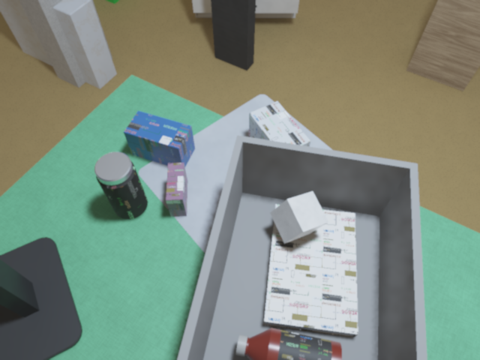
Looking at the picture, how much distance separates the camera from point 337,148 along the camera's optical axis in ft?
6.036

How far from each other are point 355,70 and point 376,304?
169.2 cm

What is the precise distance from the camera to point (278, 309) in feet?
2.157

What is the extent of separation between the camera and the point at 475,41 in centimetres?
182.2

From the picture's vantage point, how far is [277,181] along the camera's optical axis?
2.455 ft

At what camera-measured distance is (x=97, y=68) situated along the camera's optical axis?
1.965 m

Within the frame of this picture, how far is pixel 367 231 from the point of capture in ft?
2.496

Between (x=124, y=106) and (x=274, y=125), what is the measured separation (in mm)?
375

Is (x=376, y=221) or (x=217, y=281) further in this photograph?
(x=376, y=221)

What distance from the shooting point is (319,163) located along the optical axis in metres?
0.676

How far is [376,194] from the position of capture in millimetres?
718

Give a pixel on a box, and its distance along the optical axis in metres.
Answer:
[177, 190], 0.737 metres

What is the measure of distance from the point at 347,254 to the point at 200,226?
11.02 inches

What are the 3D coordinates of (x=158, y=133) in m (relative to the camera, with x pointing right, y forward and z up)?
(-0.164, 0.798, 0.095)

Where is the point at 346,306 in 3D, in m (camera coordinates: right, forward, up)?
(0.177, 0.660, -0.211)

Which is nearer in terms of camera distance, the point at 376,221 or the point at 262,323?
the point at 262,323

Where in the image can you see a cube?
(298, 217)

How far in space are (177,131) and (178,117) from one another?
0.136 m
